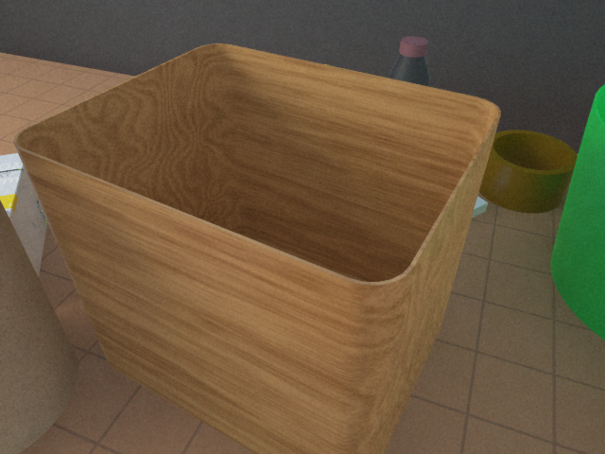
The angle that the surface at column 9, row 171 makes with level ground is 0 deg.
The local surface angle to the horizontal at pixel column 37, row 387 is 90 deg.
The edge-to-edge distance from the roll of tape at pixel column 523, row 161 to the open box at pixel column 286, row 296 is 0.174 metres.
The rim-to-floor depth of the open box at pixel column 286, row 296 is 0.185 metres.
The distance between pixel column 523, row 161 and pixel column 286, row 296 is 0.460 metres.
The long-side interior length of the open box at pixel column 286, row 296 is 0.215 metres.
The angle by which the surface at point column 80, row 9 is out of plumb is 0 deg.
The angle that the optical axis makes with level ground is 39 deg.
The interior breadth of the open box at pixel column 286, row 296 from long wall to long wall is 0.174 metres.
